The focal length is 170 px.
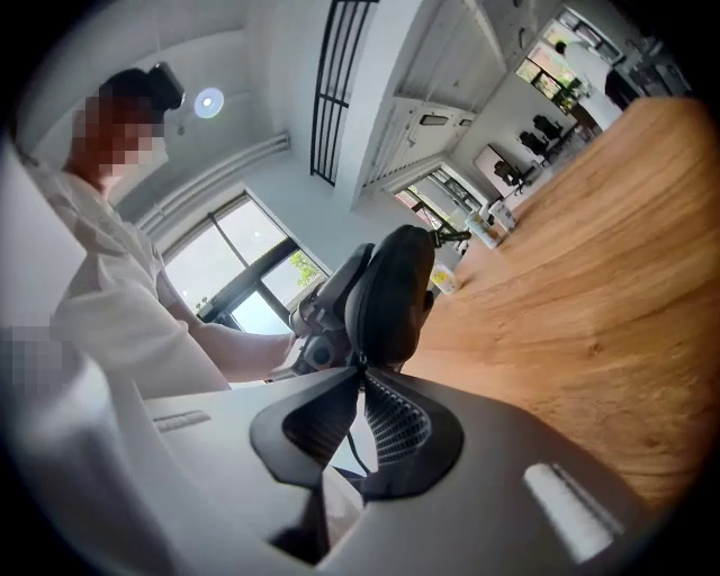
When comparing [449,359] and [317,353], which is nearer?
[317,353]

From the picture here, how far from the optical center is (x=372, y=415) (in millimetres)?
89

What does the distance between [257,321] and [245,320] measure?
20.9 cm

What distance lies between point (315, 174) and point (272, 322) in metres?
3.055

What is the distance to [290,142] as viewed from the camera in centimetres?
293.6

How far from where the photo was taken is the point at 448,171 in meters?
4.606

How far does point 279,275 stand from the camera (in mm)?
2927

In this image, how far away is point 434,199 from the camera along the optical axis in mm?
4133

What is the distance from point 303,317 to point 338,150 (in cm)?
334.6

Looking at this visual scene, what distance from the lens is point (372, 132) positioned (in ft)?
5.947

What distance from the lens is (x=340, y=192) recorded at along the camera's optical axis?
293.4 cm

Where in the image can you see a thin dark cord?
[351,440]

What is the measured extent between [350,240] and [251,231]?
1976 mm

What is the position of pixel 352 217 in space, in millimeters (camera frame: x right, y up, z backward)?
(-181, 1260, -3033)

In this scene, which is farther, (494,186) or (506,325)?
(494,186)

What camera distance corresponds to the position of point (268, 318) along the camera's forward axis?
260.7cm

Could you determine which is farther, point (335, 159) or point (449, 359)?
point (335, 159)

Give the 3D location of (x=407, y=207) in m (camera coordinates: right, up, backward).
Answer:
(0.955, 1.646, -3.349)
